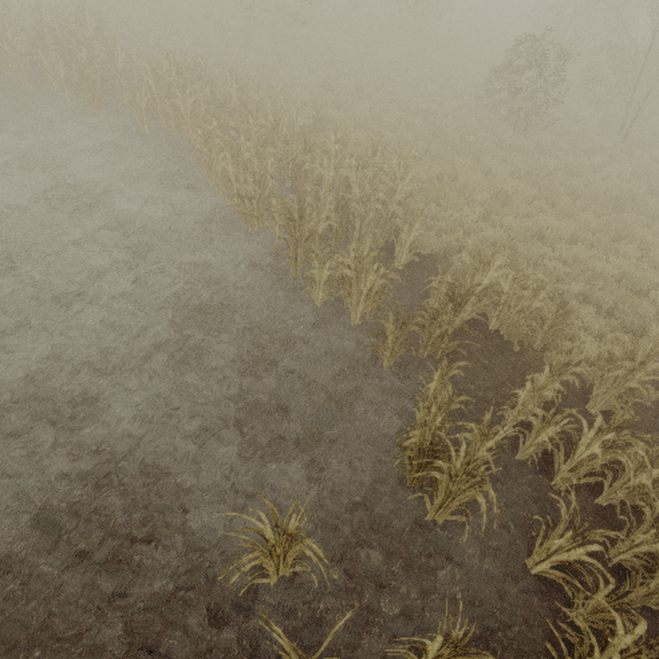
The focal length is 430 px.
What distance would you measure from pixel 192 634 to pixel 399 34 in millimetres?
25730

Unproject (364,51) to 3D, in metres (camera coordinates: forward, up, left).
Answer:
(18.76, 12.95, -1.68)

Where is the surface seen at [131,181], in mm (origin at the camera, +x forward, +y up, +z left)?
(10388, 3575, 4646)

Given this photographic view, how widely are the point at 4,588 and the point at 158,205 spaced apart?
7318 millimetres

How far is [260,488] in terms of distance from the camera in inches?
234

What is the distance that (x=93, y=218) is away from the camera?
30.6 ft

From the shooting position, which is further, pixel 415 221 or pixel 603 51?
pixel 603 51

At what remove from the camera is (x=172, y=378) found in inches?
273

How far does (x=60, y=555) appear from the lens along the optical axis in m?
5.32

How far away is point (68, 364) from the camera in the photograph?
274 inches

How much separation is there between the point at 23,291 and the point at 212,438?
14.7ft

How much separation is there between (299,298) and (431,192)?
535cm

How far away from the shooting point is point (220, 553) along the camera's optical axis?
5418 mm

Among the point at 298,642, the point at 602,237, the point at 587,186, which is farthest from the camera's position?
the point at 587,186

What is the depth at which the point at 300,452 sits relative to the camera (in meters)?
6.31

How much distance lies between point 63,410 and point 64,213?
16.3ft

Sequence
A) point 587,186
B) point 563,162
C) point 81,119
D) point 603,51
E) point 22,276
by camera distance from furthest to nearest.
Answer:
point 603,51 → point 563,162 → point 81,119 → point 587,186 → point 22,276

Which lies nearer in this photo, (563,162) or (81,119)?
(81,119)

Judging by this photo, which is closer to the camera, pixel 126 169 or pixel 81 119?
pixel 126 169

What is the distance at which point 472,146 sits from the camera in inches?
490

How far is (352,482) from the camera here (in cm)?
606

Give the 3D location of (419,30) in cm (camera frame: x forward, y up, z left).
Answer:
(2207, 1667, -505)

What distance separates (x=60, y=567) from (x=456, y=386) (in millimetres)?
5701
